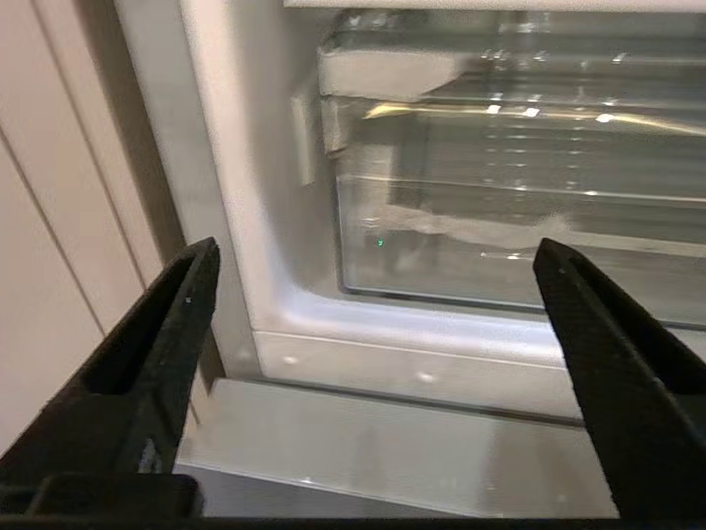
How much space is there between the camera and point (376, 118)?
259 millimetres

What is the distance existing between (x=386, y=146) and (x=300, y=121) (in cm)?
5.0

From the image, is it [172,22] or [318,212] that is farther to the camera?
[318,212]

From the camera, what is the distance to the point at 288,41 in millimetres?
234

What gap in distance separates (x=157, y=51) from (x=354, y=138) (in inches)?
4.25

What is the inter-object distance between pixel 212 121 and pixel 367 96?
0.081 meters

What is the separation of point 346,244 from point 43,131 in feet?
0.624

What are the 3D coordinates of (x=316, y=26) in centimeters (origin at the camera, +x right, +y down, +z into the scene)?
(-1.9, -11.9, 23.7)

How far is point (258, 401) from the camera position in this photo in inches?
12.60

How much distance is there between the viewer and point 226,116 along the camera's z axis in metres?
0.238

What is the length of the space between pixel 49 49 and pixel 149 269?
0.149m

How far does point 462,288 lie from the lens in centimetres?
31.3

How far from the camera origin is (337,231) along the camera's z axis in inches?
12.23

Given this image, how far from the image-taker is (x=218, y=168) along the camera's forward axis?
254mm

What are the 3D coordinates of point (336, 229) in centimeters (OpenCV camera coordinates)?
(-1.1, -2.3, 31.0)

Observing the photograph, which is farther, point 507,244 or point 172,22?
point 507,244

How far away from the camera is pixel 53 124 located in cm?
26.3

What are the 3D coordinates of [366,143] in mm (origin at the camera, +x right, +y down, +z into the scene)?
(7, -69, 268)

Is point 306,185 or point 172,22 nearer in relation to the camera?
point 172,22

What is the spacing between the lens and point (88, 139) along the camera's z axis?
26.8cm

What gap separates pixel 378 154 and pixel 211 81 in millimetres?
98
